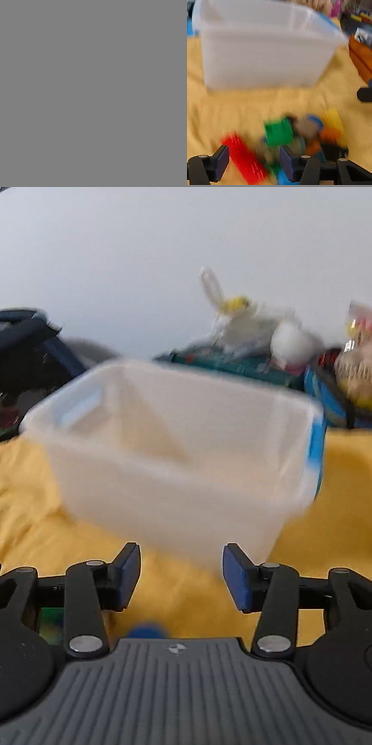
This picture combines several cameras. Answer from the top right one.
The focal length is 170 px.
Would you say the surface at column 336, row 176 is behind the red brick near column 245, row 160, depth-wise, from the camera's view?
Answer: No
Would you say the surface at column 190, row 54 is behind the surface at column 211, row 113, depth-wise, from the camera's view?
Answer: Yes
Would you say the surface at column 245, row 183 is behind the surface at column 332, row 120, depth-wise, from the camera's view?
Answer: No
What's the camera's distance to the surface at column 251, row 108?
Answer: 26.7 centimeters
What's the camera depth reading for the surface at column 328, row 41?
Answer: 26.4 centimeters
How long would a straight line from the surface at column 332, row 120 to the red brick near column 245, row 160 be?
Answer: 15.8 centimeters
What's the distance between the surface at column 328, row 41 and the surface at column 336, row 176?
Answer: 22.5 centimeters
